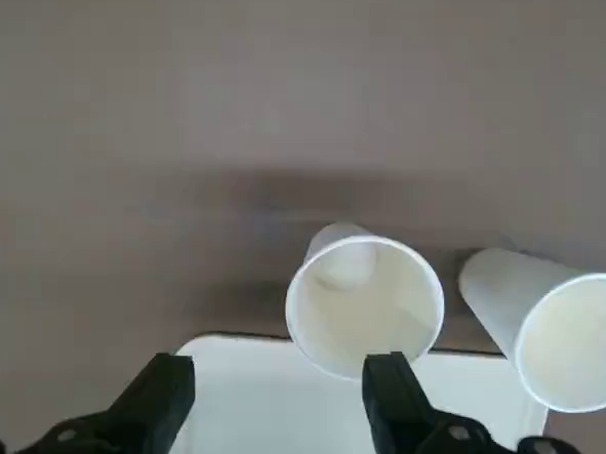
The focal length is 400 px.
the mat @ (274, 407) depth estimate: 31.7 cm.
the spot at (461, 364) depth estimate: 31.4 cm.
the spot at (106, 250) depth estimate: 29.6 cm.
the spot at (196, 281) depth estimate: 30.1 cm.
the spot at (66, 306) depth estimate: 30.3 cm.
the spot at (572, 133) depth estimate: 28.8 cm.
